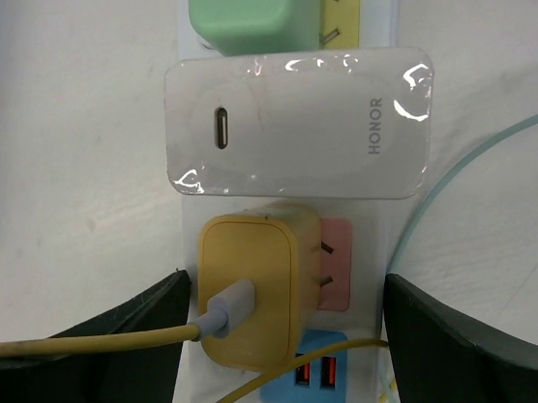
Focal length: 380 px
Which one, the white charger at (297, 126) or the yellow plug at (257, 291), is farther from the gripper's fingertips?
white charger

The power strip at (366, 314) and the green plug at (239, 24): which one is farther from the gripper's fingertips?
green plug

